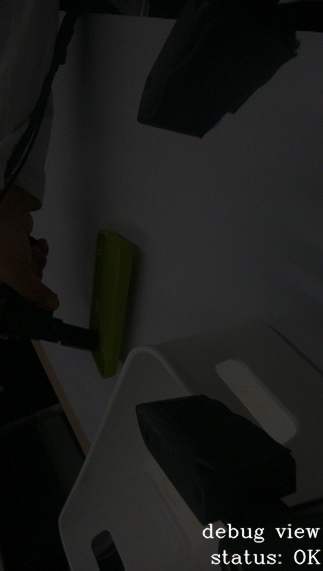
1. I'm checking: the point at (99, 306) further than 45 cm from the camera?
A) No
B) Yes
A
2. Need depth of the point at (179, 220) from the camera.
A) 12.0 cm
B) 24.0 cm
B
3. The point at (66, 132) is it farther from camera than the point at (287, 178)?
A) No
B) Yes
B
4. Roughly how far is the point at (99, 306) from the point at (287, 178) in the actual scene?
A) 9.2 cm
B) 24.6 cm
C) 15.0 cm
B
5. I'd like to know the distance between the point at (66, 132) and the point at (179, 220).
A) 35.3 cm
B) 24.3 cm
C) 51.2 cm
B
